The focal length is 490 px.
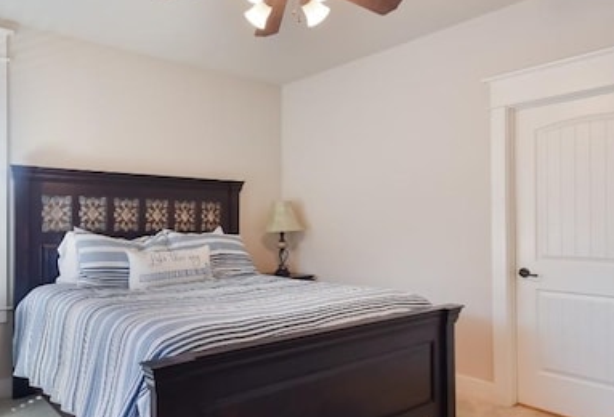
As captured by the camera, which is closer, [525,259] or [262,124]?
[525,259]

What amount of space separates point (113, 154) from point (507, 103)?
9.44 feet

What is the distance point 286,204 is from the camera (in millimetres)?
4685

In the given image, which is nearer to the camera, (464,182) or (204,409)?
(204,409)

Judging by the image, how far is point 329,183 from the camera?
4592 millimetres

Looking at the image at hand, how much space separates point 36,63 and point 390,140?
9.20 ft

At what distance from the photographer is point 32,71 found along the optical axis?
129 inches

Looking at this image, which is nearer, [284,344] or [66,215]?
[284,344]

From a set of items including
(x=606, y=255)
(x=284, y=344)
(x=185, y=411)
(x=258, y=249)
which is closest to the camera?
(x=185, y=411)

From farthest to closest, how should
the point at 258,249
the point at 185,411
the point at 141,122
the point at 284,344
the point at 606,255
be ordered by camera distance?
the point at 258,249
the point at 141,122
the point at 606,255
the point at 284,344
the point at 185,411

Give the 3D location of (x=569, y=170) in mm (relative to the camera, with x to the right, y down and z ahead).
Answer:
(1591, -232, 3337)

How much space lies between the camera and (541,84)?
11.0 feet

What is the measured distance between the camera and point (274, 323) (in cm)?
214

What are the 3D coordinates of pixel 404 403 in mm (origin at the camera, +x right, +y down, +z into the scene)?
(491, 1024, 2669)

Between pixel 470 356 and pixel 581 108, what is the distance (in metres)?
1.79

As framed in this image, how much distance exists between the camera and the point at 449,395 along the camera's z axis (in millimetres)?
2917

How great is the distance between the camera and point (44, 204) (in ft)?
10.7

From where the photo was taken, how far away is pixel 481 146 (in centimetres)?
364

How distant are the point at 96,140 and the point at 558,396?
365 cm

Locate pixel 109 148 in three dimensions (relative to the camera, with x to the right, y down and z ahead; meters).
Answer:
(-1.59, -0.48, 3.70)

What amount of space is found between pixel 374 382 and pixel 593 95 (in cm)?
218

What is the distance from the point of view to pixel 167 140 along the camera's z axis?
410cm

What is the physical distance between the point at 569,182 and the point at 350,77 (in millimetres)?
1916
